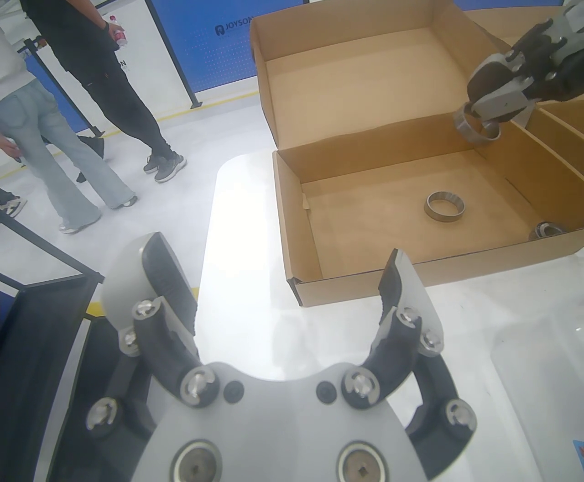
Taking depth into account, what's the distance between the spot at (455, 167) and the white bench near (238, 206) (centimeters)? -> 34.3
Estimate the camera's range to the white bench near (238, 206). (Unit: centimeters) -> 36.8
What distance is the spot at (455, 167) from the camera at (centimeters)? -> 31.8
Which is closest to the camera between the spot at (437, 291) and the spot at (114, 185)? -> spot at (437, 291)
How far does the spot at (178, 48) lie from the point of view of this shot (centimeters)? -> 216.6
When you look at this picture and think about how far things are from the camera, which would you say is nearer, the spot at (166, 165) or the spot at (155, 68)? -> spot at (166, 165)
How far into the scene is the spot at (451, 270), counting from the camera (centimeters)? -> 20.5
Give me the direct distance from the spot at (451, 270) to the spot at (437, 291). (Unit: centimeters) -> 3.3
